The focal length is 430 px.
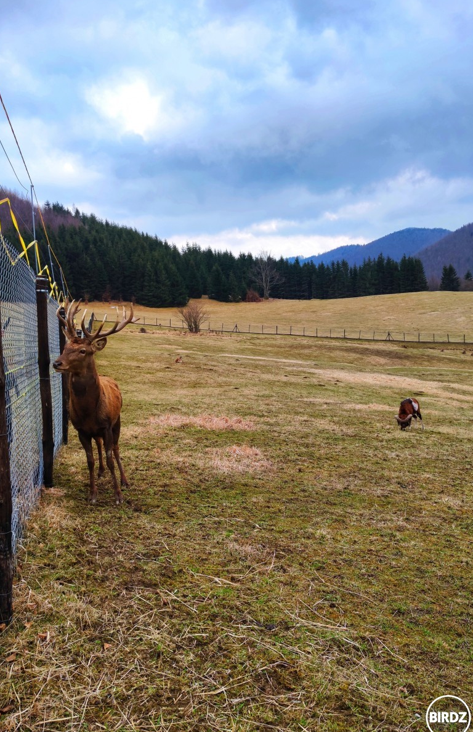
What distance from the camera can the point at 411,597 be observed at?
423cm

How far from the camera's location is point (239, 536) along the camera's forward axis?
5153mm

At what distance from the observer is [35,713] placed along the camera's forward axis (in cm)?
270

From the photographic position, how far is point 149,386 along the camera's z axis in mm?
15215

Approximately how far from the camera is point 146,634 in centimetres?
343

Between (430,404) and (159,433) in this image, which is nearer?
(159,433)

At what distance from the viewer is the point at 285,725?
9.05ft

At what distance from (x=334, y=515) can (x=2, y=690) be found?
4.26 meters

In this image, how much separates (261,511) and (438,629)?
8.47 feet

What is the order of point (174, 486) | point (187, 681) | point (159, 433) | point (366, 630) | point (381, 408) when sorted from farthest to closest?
1. point (381, 408)
2. point (159, 433)
3. point (174, 486)
4. point (366, 630)
5. point (187, 681)

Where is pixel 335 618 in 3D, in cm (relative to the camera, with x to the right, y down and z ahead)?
(86, 220, 380)

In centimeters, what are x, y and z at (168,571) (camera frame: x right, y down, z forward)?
(-68, 204, 431)

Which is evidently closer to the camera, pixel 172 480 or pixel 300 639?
pixel 300 639

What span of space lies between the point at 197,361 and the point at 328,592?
18.9 metres

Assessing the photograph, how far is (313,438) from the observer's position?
33.4ft

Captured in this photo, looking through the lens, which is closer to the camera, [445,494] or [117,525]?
[117,525]

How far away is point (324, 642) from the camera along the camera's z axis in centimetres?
349

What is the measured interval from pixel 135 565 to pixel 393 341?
4322cm

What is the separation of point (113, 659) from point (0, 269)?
349 centimetres

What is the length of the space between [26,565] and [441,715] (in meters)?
3.64

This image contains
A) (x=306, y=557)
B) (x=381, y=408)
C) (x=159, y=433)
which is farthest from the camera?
(x=381, y=408)

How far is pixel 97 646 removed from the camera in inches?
129

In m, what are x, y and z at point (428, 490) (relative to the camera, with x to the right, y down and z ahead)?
(3.18, 2.07, 7.24)
